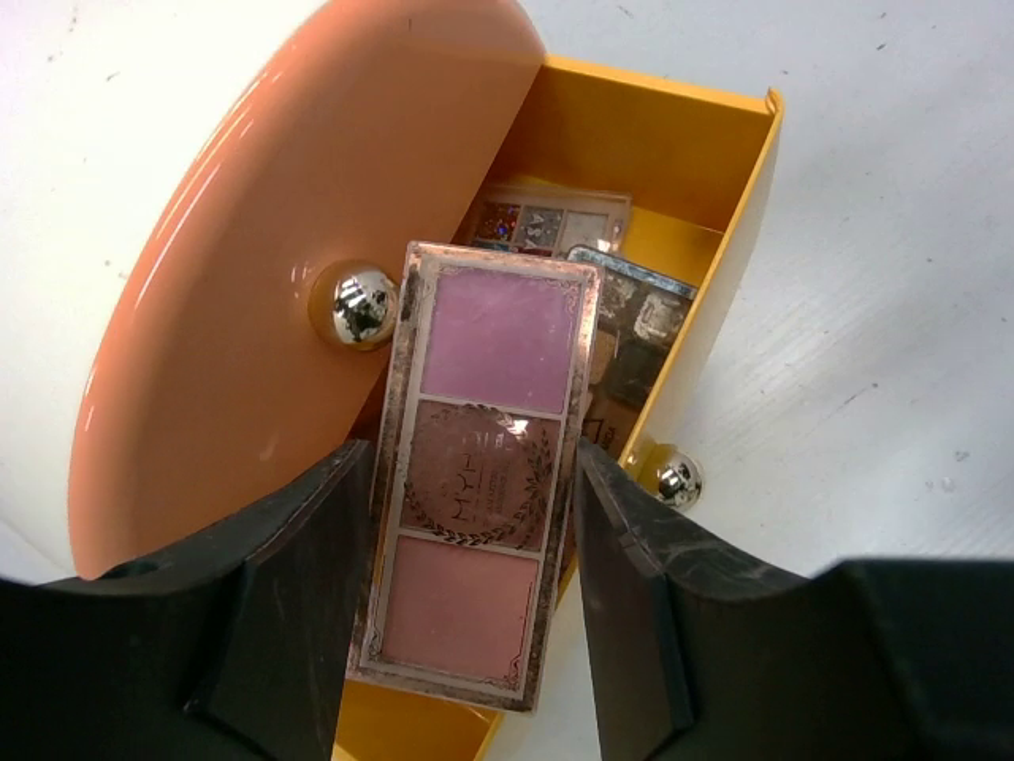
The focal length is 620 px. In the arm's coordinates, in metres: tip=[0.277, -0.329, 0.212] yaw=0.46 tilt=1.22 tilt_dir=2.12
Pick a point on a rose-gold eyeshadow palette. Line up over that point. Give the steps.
Rose-gold eyeshadow palette: at (487, 381)
Where the gripper would land: (472, 456)
Offset right in the picture: about 0.006 m
Offset up in the picture: about 0.015 m
Picture right, in the arm's axes = (cos(yaw), sin(yaw)) = (cos(0.46), sin(0.46)) = (0.896, 0.444)
Picture up, in the arm's axes = (-sin(yaw), cos(yaw)) = (-0.444, 0.896)
Move = offset right * picture right + offset up * picture up = 0.006 * (0.896, 0.444) + 0.015 * (-0.444, 0.896) = (-0.001, 0.016) m
Target = tip + move = (0.277, -0.329) + (-0.001, 0.016) = (0.276, -0.313) m
Length of the move = sqrt((-0.001)^2 + 0.016^2) = 0.016 m
Lined up to begin with (within 0.02 m)? 0.016 < 0.02, so yes
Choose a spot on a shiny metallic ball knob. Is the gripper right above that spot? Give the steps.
Shiny metallic ball knob: at (354, 300)
Where the gripper would land: (472, 456)
Offset right in the picture: about -0.023 m
Offset up in the picture: about 0.033 m
Picture right, in the arm's axes = (cos(yaw), sin(yaw)) = (cos(0.46), sin(0.46)) = (0.896, 0.444)
Picture up, in the arm's axes = (-sin(yaw), cos(yaw)) = (-0.444, 0.896)
Move = offset right * picture right + offset up * picture up = -0.023 * (0.896, 0.444) + 0.033 * (-0.444, 0.896) = (-0.035, 0.019) m
Target = tip + move = (0.277, -0.329) + (-0.035, 0.019) = (0.242, -0.310) m
Length of the move = sqrt((-0.035)^2 + 0.019^2) = 0.040 m
Lined up (within 0.02 m)? 0.040 >= 0.02, so no
